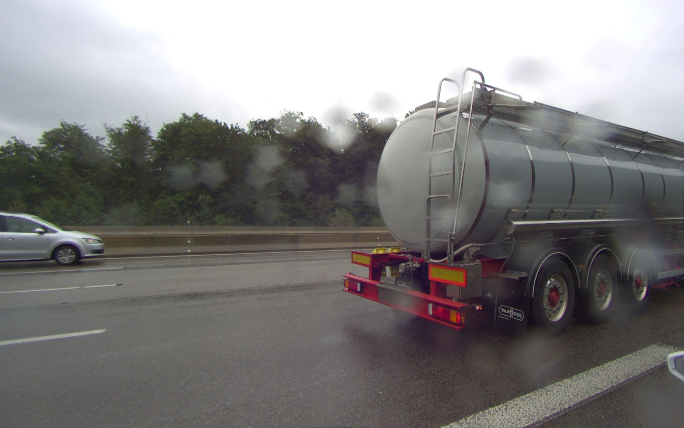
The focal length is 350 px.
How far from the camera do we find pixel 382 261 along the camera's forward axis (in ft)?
17.0

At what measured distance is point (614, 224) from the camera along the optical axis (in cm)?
593

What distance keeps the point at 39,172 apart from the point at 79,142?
450 inches

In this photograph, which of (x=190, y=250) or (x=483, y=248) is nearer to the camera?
(x=483, y=248)

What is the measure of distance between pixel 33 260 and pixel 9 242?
0.79 metres

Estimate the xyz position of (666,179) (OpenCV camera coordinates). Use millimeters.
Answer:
(6681, -739, 7280)

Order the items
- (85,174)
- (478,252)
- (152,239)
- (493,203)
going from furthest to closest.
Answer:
(85,174)
(152,239)
(478,252)
(493,203)

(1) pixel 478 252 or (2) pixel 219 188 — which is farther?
(2) pixel 219 188

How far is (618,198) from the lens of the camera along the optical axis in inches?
246

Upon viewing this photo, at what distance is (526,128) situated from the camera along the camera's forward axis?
529 cm

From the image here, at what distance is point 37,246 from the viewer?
11.0 m

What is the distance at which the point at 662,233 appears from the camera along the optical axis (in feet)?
29.5

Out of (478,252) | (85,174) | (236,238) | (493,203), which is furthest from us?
(85,174)

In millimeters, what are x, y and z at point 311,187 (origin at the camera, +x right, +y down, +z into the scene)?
(-7503, -6258, 79476)

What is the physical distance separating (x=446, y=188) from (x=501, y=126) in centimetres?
126

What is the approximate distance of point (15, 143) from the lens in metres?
56.1

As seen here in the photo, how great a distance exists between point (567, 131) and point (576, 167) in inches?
35.6

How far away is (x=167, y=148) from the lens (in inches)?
2698

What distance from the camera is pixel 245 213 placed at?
68583mm

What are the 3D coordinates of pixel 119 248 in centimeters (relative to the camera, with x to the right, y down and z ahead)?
(-933, 128, 1453)

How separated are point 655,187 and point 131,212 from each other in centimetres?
6756

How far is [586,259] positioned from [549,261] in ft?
3.32

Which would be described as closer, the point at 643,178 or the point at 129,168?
the point at 643,178
